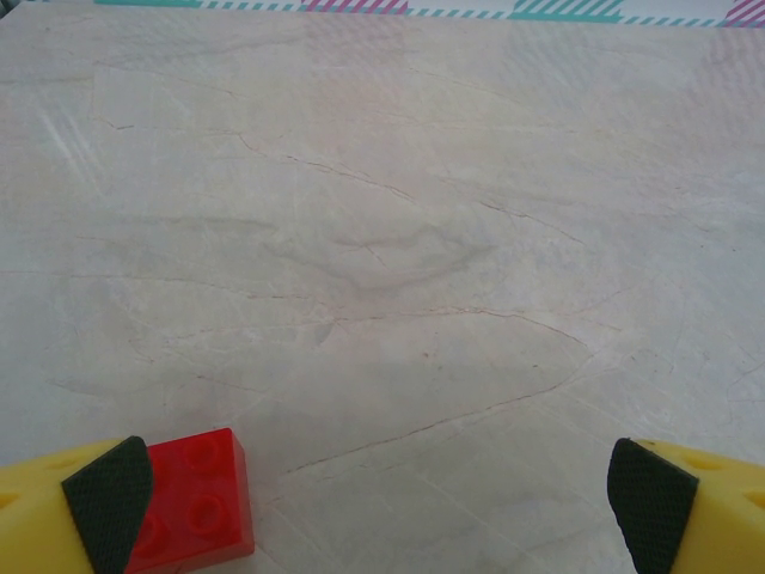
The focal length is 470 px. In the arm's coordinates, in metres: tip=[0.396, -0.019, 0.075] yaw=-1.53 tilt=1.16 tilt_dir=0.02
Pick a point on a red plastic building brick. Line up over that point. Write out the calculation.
Red plastic building brick: pixel (196, 502)
Spot straight below the gripper: (371, 536)
Gap right in the image ~ -0.047 m
Gap up in the image ~ 0.003 m
Image right, in the arm's axes = (cos(yaw), sin(yaw)) = (cos(-1.53), sin(-1.53)) = (0.041, -0.999)
Image up, in the arm's axes = (-sin(yaw), cos(yaw)) = (0.999, 0.041)
Move = gap right * image right + gap up * image up = -0.047 * (0.041, -0.999) + 0.003 * (0.999, 0.041) = (0.001, 0.047) m
New position = tip + move = (0.396, -0.019) + (0.001, 0.047) = (0.397, 0.028) m
Length of the move = sqrt(0.001**2 + 0.047**2) = 0.047 m
Lined up to begin with (within 0.02 m)? 0.047 >= 0.02, so no
